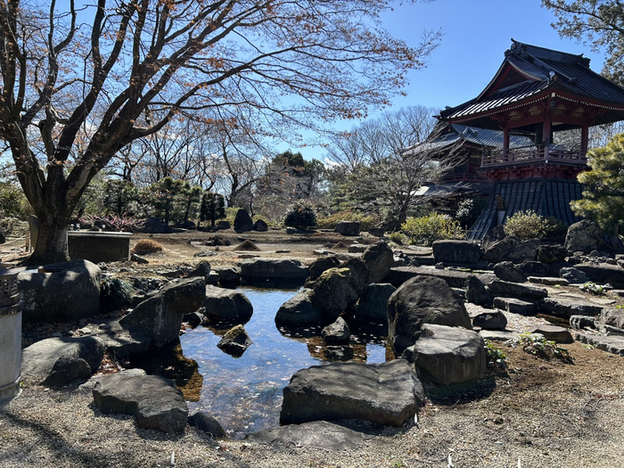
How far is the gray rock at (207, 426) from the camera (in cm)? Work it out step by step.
Endpoints: (188, 417), (226, 436)
Real span ≈ 34.6 cm
Span in the image = √((226 - 188)² + (436 - 417)²) = 42 px
Focal length ≈ 450 px
Distance from the camera = focal length · real span / span in the image = 450 · 34.6 / 42 = 370.7 cm
